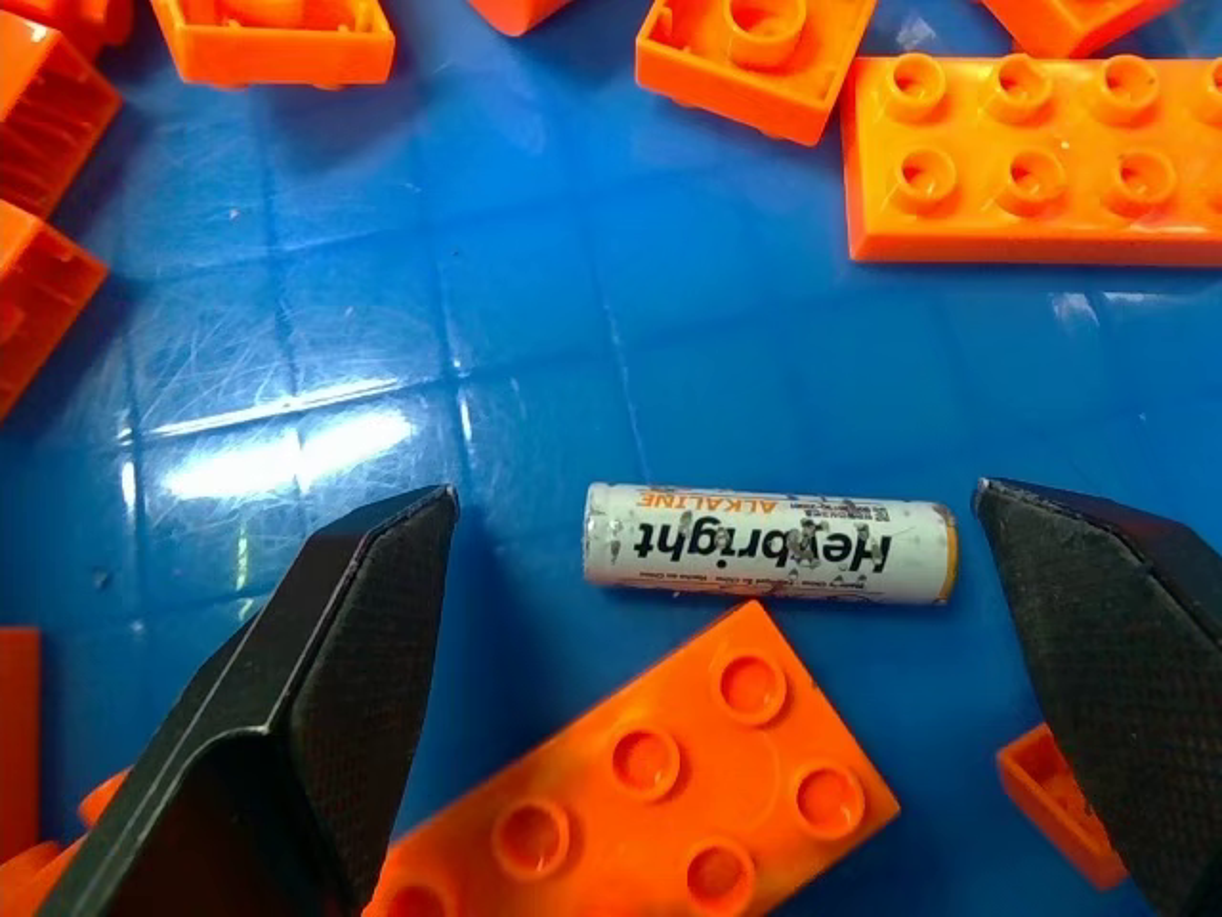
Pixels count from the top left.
1. Give me the width of the pale cylindrical battery, please. In cm, please. Digits only.
1.3
2. What's the depth to the adjacent orange toy brick seen at (1016, 157)? In cm, please. Digits only.
10.9
3. Please tell me the depth of the pale cylindrical battery as seen from the camera. In cm, please. Digits only.
9.8
4. Measure longest side of the pale cylindrical battery. In cm, please. Digits only.
4.9
